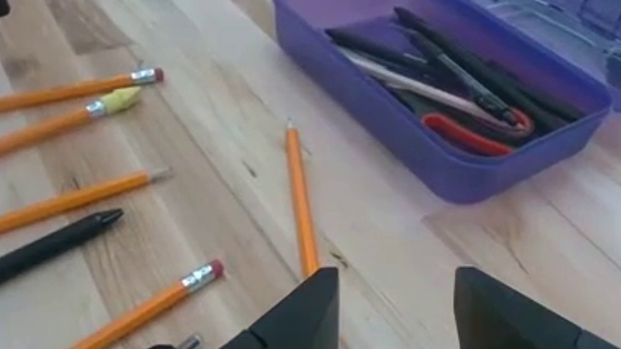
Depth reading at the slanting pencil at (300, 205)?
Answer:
about 25.9 cm
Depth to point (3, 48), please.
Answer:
about 35.5 cm
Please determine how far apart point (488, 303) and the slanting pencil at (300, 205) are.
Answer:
about 18.0 cm
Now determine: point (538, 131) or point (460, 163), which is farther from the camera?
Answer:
point (538, 131)
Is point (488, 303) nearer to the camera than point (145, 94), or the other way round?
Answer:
point (488, 303)
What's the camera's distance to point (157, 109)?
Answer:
about 31.7 cm
